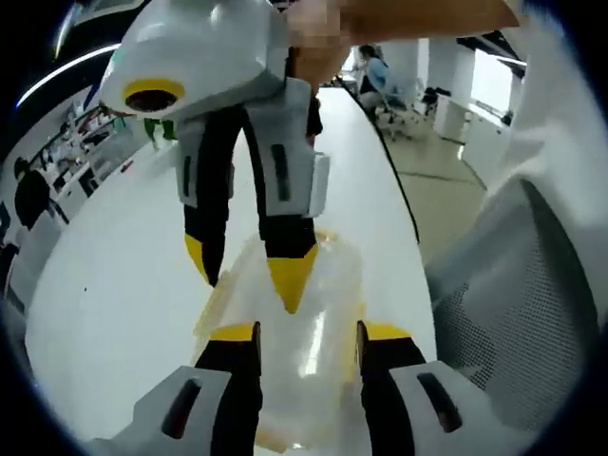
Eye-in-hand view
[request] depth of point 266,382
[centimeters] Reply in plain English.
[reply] It's 14.9 cm away.
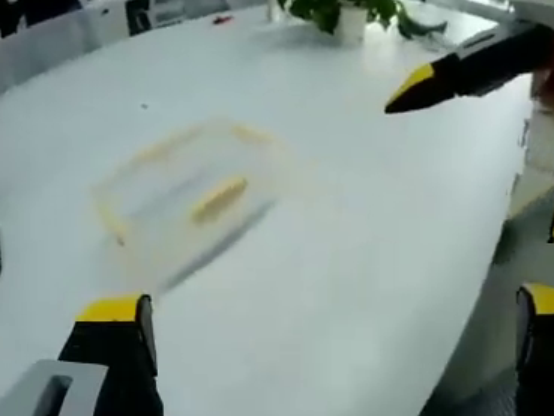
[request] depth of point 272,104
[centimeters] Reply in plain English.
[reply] It's 52.9 cm away.
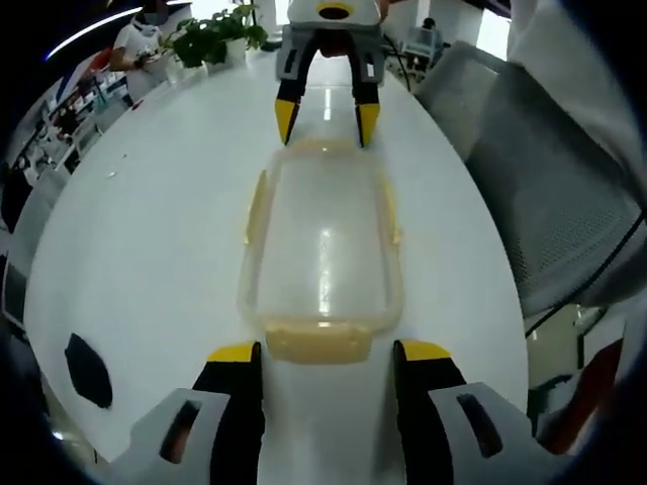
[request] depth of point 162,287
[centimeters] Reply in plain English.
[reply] It's 14.0 cm away.
